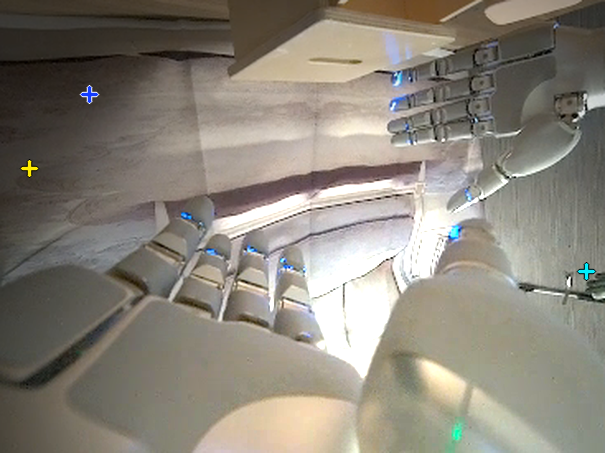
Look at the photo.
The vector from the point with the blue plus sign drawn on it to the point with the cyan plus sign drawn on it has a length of 212 cm.
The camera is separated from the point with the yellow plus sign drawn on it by 41 cm.
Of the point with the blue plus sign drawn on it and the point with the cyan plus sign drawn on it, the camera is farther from the point with the cyan plus sign drawn on it.
